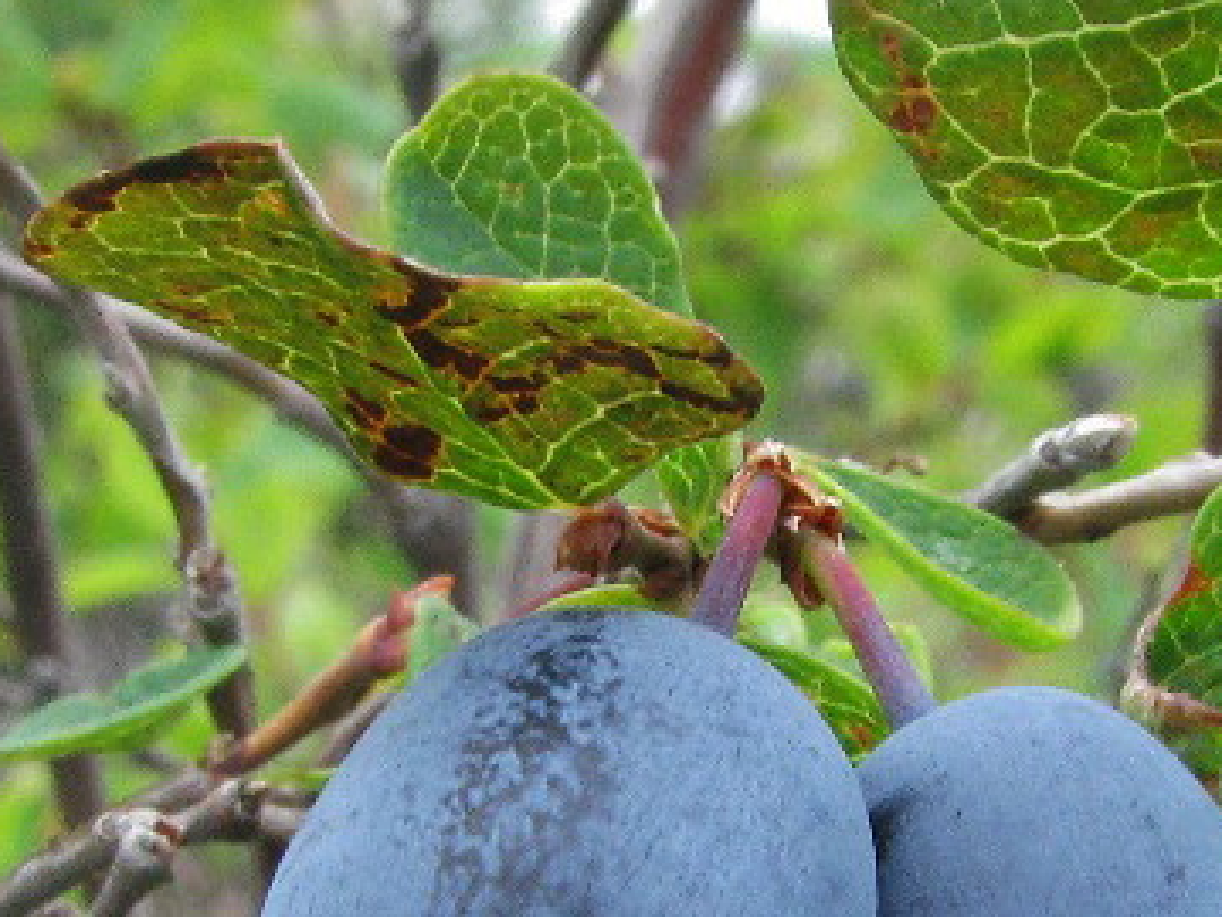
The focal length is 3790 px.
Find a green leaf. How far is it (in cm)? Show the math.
Location: (398, 331)
Edges: (52, 202), (724, 433)
Span in the image = sqrt((724 - 52)**2 + (433 - 202)**2) = 711 px
Actual span ~ 1.0 cm
Distance from the camera = focal length * actual span / span in the image = 3790 * 1.0 / 711 = 5.3 cm
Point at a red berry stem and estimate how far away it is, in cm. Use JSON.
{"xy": [867, 626], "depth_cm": 6.3}
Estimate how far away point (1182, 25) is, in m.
0.057
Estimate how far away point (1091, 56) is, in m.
0.057
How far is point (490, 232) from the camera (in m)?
0.061
